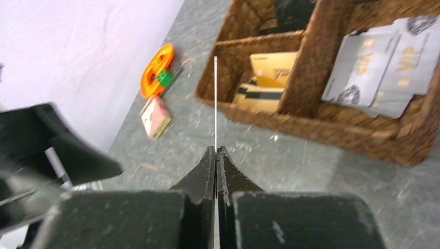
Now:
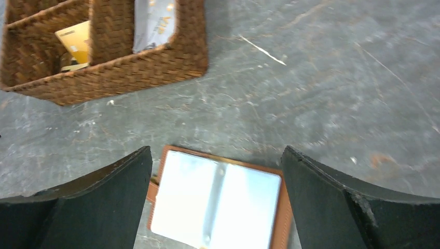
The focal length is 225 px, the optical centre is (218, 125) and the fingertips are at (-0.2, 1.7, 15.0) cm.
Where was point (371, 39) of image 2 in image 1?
out of view
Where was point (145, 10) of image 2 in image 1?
[355, 52]
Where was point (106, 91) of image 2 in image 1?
[276, 128]
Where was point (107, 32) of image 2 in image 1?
[305, 75]
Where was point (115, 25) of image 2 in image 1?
[315, 66]
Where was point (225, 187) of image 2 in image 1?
out of view
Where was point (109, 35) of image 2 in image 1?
[305, 78]
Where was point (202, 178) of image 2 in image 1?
out of view
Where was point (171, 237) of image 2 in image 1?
out of view
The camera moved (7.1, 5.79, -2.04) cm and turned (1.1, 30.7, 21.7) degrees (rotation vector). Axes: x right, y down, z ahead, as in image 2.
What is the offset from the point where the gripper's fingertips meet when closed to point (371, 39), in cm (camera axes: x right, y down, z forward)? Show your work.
Same point in image 1: out of view, so can't triangulate
Depth ≈ 22.8 cm
Right of the camera = (x - centre x) × depth / focal length = (371 - 218) × 22.8 / 225 = 15.5 cm
Down from the camera = (y - centre y) × depth / focal length = (39 - 125) × 22.8 / 225 = -8.7 cm
From the fingertips = (right, down, depth) - fingertips = (15.5, -8.7, 22.8) - (-0.2, 1.7, 15.0) = (15.7, -10.4, 7.8) cm
Between the fingers? no
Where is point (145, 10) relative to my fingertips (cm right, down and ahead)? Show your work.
Same point in image 1: (355, 52)
Lens distortion: small
Without the rotation = (355, 52) rotated by (-1.1, -30.7, -21.7) degrees = (193, 47)
Shift in x = 193 - 145 = 48 px
Pixels from centre = 193 - 218 = -25 px
Depth = (focal length × move right - pixels from centre × move ahead) / shift = (225 × 7.1 - (-25) × (-2.04)) / 48 = (1597.5 - 51) / 48 = 1546.5 / 48 = 32.2 cm
Right of the camera ≈ -10.6 cm
Down from the camera ≈ -16.5 cm
From the fingertips = (right, down, depth) - fingertips = (-10.6, -16.5, 32.2) - (-0.2, 1.7, 15.0) = (-10.4, -18.2, 17.2) cm
Between the fingers? no
